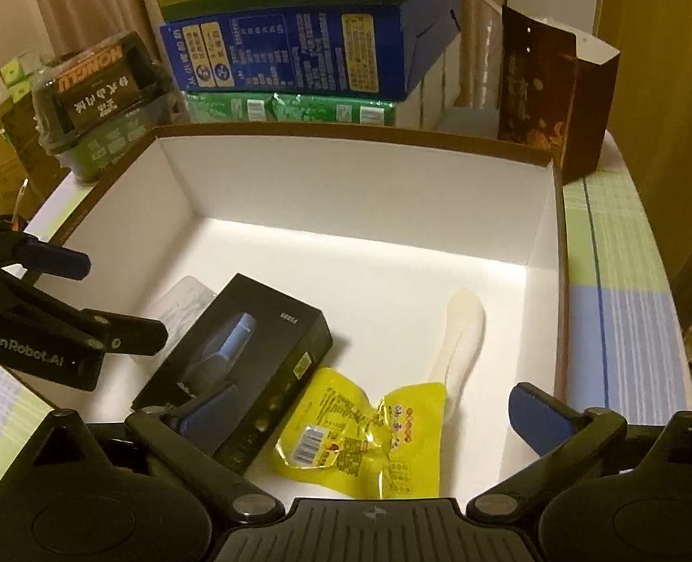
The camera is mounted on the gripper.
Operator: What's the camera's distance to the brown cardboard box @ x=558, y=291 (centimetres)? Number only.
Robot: 18.1
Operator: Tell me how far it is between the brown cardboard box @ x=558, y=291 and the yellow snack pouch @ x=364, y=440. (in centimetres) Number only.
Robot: 14.2
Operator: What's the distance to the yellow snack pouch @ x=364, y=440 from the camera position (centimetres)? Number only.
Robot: 23.8
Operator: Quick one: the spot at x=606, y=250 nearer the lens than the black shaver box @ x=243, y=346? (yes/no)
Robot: no
